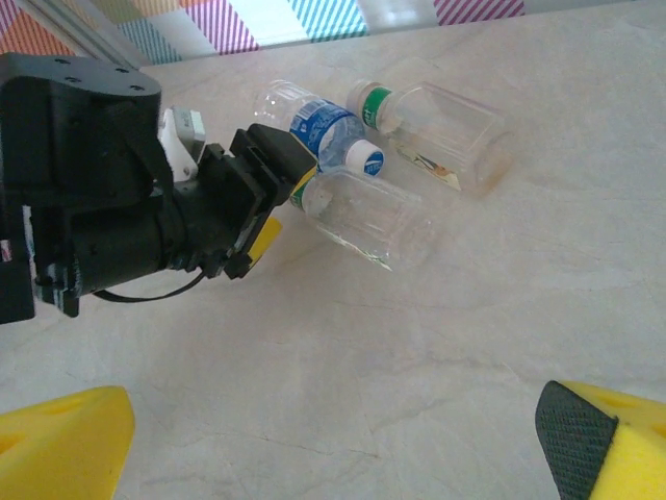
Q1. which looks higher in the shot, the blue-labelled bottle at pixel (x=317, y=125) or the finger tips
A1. The blue-labelled bottle at pixel (x=317, y=125).

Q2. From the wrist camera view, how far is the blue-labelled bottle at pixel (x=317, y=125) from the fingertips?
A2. Roughly 31.3 centimeters.

